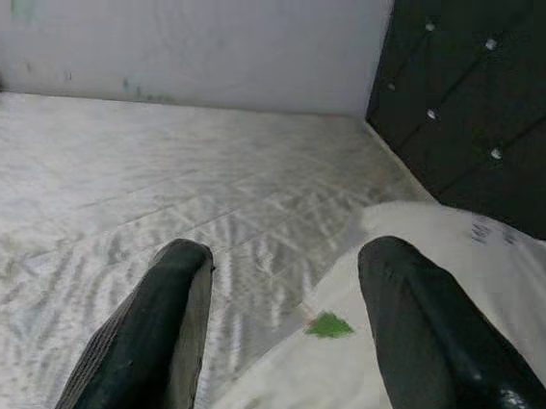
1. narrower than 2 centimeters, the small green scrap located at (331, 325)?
No.
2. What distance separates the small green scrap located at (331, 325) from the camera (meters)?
0.421
